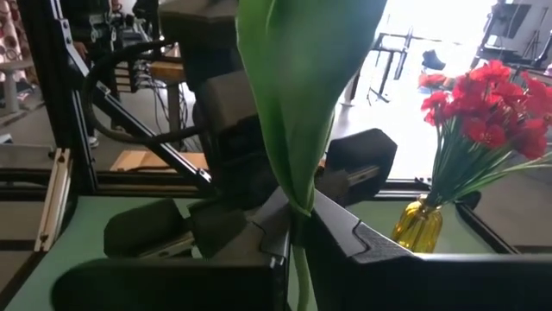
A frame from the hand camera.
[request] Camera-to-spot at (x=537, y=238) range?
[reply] 185.2 centimeters
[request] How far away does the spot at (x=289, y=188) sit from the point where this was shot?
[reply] 8.7 centimeters
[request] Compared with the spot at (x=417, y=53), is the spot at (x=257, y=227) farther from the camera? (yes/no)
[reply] No
